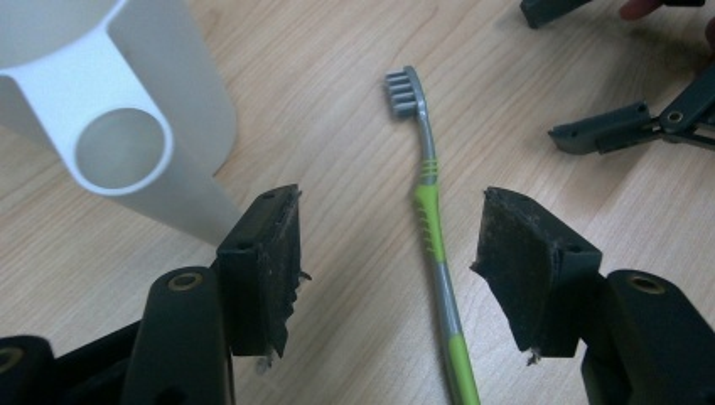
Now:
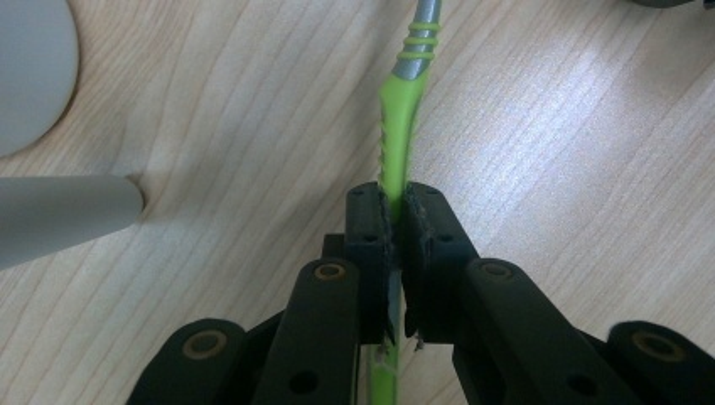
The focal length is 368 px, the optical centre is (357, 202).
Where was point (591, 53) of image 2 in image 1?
[543, 177]
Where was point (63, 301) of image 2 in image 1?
hidden
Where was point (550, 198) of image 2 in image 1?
hidden
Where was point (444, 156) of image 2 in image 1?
[457, 228]
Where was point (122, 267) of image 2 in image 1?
hidden
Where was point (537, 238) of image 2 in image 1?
hidden
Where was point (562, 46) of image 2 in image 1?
[526, 171]
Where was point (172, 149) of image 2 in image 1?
hidden
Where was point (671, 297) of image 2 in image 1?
hidden
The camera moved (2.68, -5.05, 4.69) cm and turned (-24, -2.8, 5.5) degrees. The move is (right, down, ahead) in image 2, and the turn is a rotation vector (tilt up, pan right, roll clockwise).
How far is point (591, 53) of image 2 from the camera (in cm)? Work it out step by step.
Match in image 1: (543, 177)
Lens distortion: small
With the camera's turn undone = (543, 177) rotated by (24, 2.8, -5.5) degrees = (583, -19)
Shift in y = -19 - 53 = -72 px
Pixels from centre = -19 - 202 = -221 px
Depth = (focal length * move down - pixels from centre * move ahead) / shift = (368 * (-5.05) - (-221) * 4.69) / (-72) = (-1858.4 - (-1036.49)) / (-72) = -821.91 / (-72) = 11.4 cm
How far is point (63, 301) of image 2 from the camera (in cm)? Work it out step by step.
Match in image 1: hidden, so can't triangulate
Depth ≈ 12.6 cm
